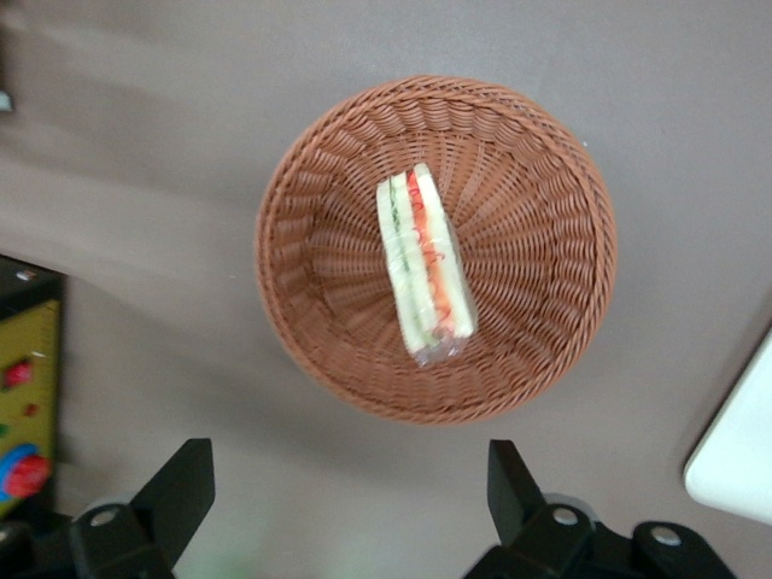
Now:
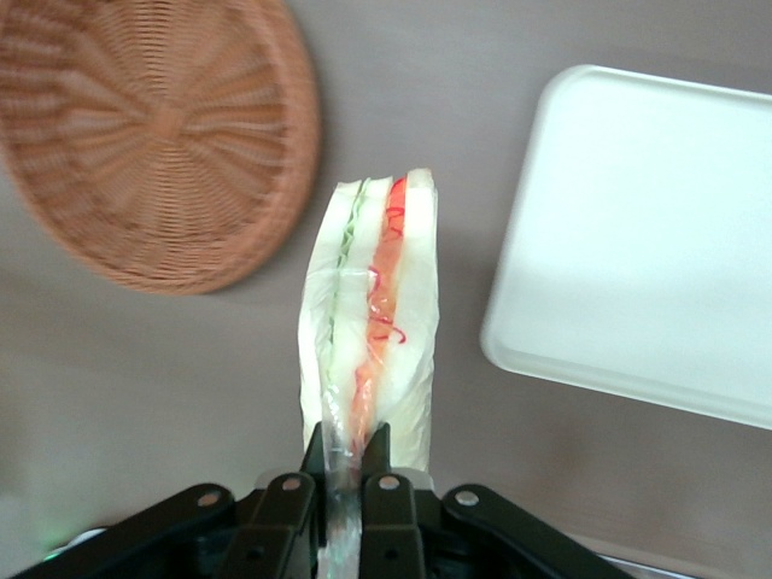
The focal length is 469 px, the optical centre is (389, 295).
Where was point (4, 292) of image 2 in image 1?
[198, 381]
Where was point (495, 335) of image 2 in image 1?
[694, 470]
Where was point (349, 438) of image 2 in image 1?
moved
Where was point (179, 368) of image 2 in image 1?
[371, 466]
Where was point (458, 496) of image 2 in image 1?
on the gripper
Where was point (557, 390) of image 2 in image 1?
[739, 515]
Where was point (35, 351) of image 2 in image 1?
[219, 437]
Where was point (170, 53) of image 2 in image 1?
[446, 194]
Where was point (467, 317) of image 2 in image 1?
[670, 449]
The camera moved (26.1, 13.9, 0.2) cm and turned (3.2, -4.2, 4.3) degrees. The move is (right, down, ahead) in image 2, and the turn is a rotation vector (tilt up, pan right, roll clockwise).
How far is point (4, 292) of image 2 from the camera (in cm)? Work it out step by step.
Same point in image 1: (198, 381)
Lens distortion: small
With the camera's turn undone = (198, 381) rotated by (-3.2, 4.2, -4.3) degrees = (243, 418)
Disparity in x = 243 - 4 = 239 px
Pixels from centre = 243 - 389 = -146 px
Depth = (focal length × move right - pixels from centre × move ahead) / disparity = (469 × 26.1 - (-146) × 0.2) / 239 = (12240.9 - (-29.2)) / 239 = 12270.1 / 239 = 51.3 cm
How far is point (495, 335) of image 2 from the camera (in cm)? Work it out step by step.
Same point in image 1: (694, 470)
Lens distortion: small
With the camera's turn undone = (694, 470) rotated by (-3.2, 4.2, -4.3) degrees = (768, 484)
Disparity in x = 768 - 495 = 273 px
Pixels from centre = 768 - 389 = 379 px
Depth = (focal length × move right - pixels from centre × move ahead) / disparity = (469 × 26.1 - 379 × 0.2) / 273 = (12240.9 - 75.8) / 273 = 12165.1 / 273 = 44.6 cm
